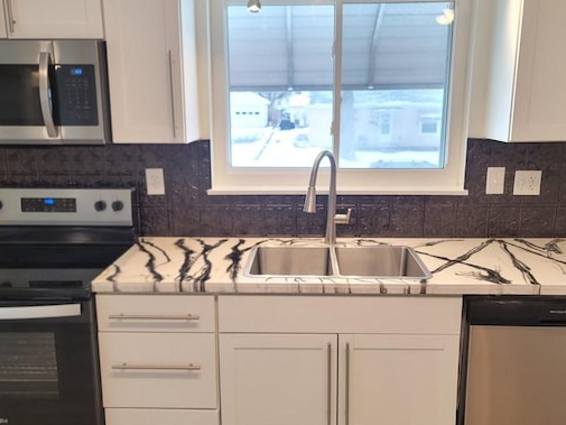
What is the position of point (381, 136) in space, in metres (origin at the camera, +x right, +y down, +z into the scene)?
(0.45, -0.35, 2.19)

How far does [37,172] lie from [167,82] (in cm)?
82

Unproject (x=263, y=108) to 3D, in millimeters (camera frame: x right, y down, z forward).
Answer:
(-88, -478, 2178)

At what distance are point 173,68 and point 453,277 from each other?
128 centimetres

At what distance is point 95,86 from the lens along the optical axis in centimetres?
177

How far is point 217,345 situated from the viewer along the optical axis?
170 cm

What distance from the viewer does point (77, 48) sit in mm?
1740

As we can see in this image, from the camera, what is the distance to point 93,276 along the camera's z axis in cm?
171

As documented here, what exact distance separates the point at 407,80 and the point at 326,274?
0.93m

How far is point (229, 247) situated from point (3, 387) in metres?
0.97

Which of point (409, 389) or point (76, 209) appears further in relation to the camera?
point (76, 209)

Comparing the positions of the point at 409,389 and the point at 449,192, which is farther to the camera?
the point at 449,192

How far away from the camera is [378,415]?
1743mm

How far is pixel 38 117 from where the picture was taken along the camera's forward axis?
1776 millimetres

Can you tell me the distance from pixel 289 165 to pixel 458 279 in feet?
3.04

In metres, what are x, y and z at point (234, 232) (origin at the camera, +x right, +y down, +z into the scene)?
(-0.22, 0.09, 2.21)

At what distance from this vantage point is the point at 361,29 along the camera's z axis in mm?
2090

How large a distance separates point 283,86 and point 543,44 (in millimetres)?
1027

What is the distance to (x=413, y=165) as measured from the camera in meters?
2.21

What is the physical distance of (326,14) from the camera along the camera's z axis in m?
2.08
